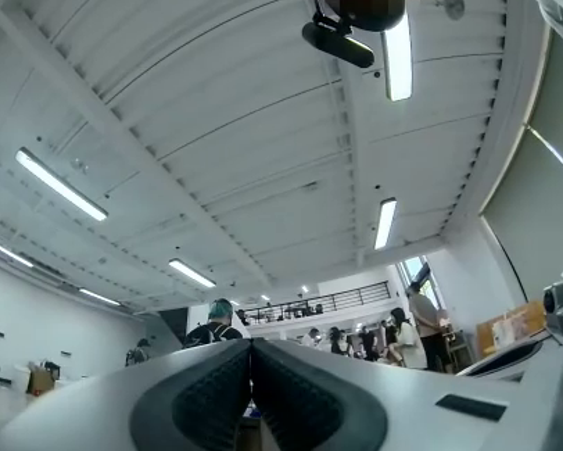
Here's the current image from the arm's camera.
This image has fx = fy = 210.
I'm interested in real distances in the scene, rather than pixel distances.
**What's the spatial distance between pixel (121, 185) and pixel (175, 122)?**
107.0 centimetres

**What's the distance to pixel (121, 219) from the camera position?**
240.7 centimetres

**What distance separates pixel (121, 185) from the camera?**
196.7 centimetres

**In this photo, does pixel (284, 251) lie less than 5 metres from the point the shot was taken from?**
yes

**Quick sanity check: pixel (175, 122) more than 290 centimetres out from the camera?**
no

